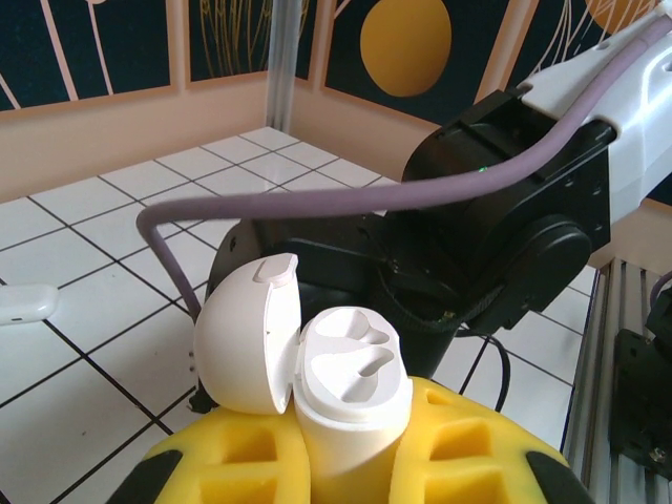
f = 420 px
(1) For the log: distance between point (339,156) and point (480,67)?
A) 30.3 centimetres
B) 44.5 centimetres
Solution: A)
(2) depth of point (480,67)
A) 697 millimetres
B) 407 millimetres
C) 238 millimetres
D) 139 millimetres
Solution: A)
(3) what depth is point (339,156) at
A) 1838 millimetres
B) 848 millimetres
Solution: B)
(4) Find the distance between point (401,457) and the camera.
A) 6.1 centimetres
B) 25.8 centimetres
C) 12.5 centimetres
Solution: A)
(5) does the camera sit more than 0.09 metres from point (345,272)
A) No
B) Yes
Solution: B)
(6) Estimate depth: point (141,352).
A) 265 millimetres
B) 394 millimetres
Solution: B)
